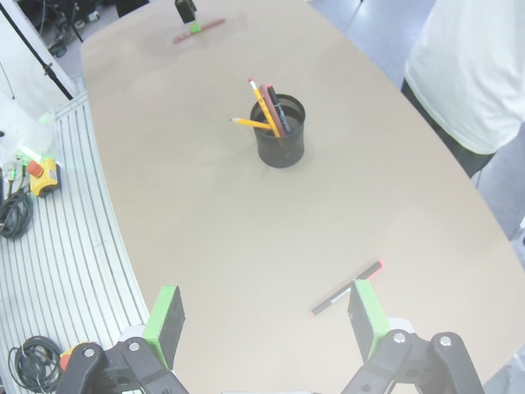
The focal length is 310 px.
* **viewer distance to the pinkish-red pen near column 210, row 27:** 0.702 m
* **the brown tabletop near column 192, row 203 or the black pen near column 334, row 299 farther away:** the brown tabletop
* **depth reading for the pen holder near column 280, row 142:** 0.459 m
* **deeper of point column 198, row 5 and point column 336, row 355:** point column 198, row 5
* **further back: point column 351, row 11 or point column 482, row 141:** point column 351, row 11
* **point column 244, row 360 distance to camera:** 0.424 m
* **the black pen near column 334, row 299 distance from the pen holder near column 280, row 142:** 0.245 m
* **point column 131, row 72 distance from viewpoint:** 0.671 m
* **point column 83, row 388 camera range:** 0.069 m
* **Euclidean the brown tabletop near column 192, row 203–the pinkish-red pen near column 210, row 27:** 0.471 m
